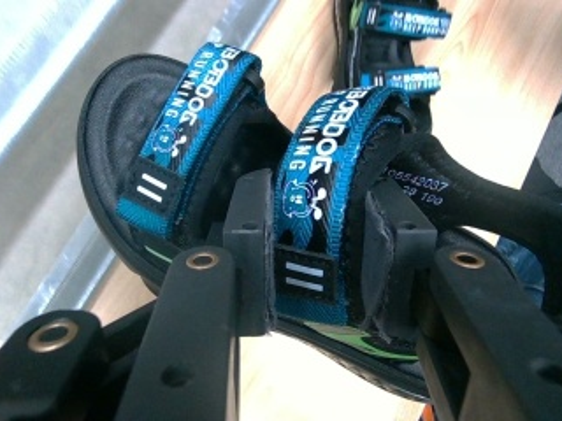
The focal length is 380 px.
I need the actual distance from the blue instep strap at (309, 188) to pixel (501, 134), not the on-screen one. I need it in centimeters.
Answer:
36.2 centimeters
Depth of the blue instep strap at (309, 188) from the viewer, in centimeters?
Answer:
9.7 centimeters
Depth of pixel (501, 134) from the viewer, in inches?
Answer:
14.9 inches
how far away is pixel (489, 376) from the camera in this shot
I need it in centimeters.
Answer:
5.5 centimeters
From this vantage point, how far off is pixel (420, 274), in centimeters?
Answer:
8.2 centimeters
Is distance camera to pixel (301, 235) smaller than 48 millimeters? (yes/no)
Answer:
No
